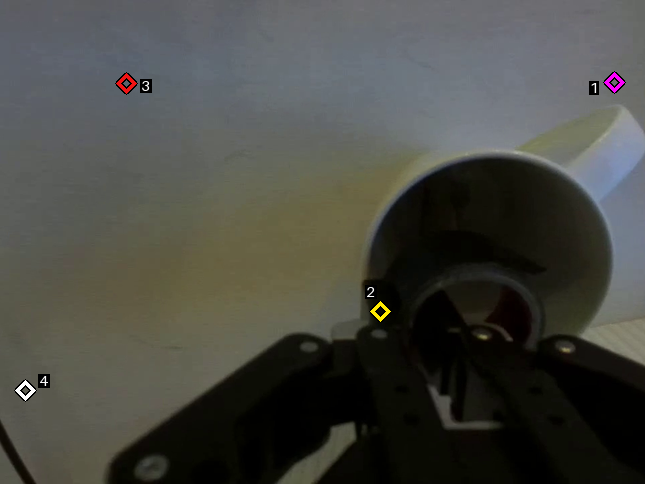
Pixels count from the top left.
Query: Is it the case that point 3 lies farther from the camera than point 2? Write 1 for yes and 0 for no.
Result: 1
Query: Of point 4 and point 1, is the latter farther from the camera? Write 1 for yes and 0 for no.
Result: 0
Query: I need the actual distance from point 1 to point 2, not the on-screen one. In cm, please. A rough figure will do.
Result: 18 cm
